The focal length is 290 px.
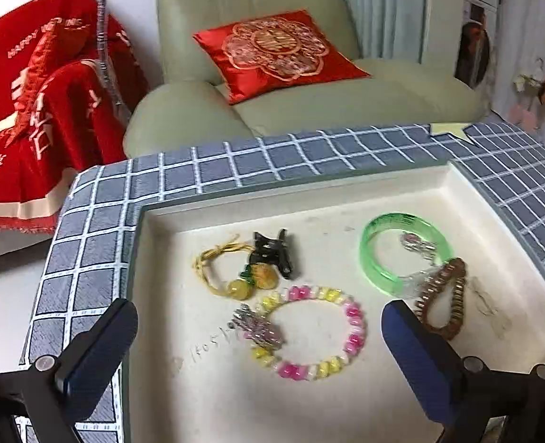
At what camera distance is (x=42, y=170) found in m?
0.55

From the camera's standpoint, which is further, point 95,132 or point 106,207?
point 95,132

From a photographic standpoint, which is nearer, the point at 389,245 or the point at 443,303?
the point at 443,303

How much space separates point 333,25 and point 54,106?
40.36 inches

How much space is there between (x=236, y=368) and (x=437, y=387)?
12.0 centimetres

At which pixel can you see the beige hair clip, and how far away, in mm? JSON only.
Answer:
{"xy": [488, 303], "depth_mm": 174}

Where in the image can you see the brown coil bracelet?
(448, 296)

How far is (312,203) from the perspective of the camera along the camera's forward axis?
24.4cm

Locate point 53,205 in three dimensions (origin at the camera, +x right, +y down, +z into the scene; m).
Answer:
(-0.571, -0.039, 0.607)

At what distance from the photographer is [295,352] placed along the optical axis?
0.16 meters

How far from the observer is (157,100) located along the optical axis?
2.006 feet

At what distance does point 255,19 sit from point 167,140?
0.63m

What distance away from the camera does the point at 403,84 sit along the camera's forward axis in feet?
2.40

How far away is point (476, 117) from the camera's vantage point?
63.8 cm

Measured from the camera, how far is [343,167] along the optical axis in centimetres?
30.0

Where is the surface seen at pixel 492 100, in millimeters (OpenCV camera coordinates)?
(1833, -976, 1753)

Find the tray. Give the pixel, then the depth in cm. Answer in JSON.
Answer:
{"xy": [303, 438], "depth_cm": 12.5}

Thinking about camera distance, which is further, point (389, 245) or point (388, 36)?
point (388, 36)

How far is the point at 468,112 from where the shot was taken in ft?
2.06

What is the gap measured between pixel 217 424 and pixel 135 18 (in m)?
1.57
